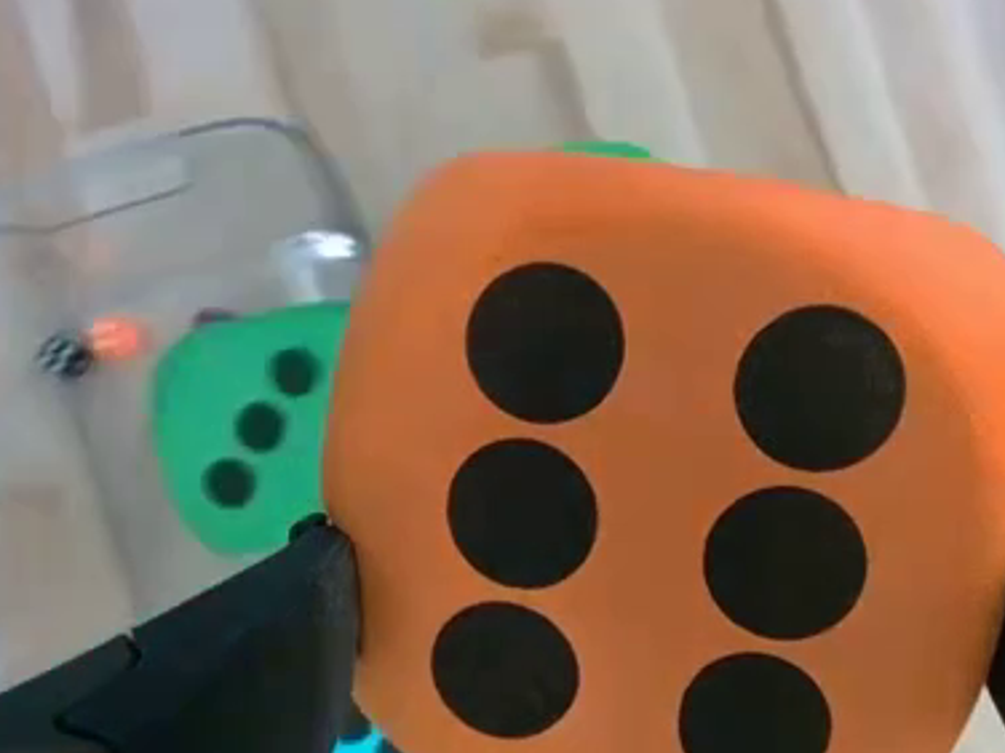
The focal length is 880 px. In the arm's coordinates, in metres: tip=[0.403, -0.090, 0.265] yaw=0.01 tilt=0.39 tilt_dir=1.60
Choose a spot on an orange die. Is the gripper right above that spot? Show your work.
Orange die: at (672, 503)
Spot straight below the gripper: (682, 573)
Offset right in the image ≈ -0.003 m
Offset up in the image ≈ 0.009 m
Image right, in the arm's axes = (cos(yaw), sin(yaw)) = (cos(0.01), sin(0.01)) = (1.000, 0.010)
Image up, in the arm's axes = (-sin(yaw), cos(yaw)) = (-0.010, 1.000)
Move = offset right * image right + offset up * image up = -0.003 * (1.000, 0.010) + 0.009 * (-0.010, 1.000) = (-0.003, 0.009) m
Target = tip + move = (0.403, -0.090) + (-0.003, 0.009) = (0.400, -0.081) m
Length of the move = sqrt((-0.003)^2 + 0.009^2) = 0.009 m
Lined up (within 0.02 m)? 0.009 < 0.02, so yes
